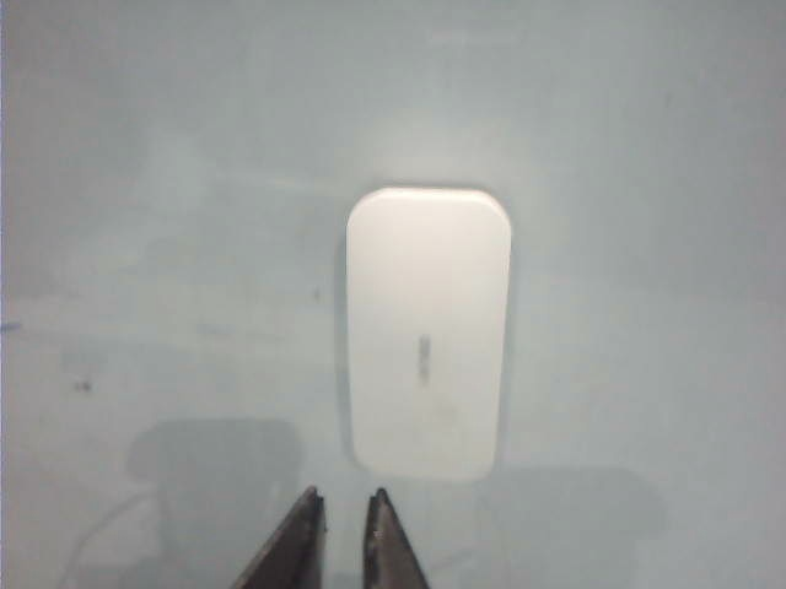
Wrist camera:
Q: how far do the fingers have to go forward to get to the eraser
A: About 13.4 cm.
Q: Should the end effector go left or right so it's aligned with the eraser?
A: Should be right.
